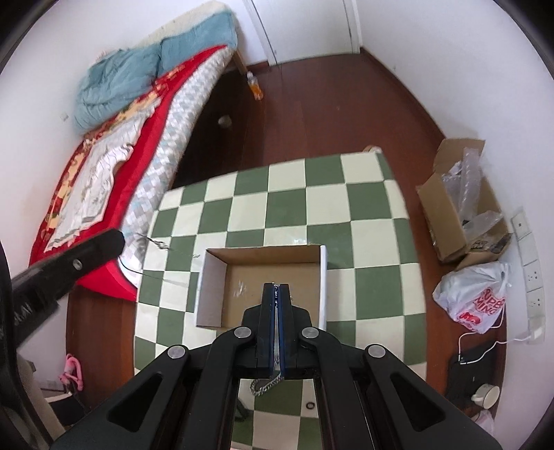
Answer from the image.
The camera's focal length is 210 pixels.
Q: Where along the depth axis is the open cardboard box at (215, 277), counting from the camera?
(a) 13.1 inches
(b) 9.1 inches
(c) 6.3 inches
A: a
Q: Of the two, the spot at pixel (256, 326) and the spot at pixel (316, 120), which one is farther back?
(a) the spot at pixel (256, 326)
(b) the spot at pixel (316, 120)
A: b
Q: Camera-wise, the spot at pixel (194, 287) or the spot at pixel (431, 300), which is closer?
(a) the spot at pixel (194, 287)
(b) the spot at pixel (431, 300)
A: a
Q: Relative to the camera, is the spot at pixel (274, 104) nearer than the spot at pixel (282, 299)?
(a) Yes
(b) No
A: b
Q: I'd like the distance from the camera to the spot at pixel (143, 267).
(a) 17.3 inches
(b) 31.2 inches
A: a
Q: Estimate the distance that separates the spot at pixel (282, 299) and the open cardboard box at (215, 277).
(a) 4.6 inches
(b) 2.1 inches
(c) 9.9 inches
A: c
